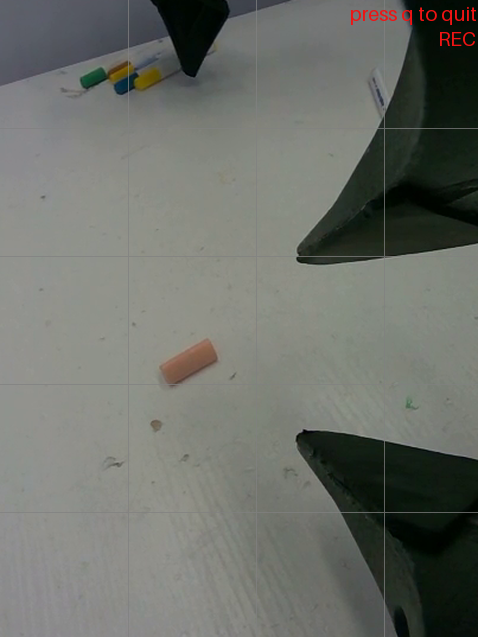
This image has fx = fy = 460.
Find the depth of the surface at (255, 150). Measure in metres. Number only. 0.390
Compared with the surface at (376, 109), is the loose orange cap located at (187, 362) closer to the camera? Yes
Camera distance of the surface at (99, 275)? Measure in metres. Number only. 0.310
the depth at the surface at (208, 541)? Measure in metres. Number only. 0.195
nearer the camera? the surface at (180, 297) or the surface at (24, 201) surface at (180, 297)
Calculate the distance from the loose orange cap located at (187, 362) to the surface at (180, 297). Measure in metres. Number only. 0.055
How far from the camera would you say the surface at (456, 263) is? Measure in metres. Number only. 0.281
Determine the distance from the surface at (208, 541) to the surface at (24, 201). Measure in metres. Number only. 0.315
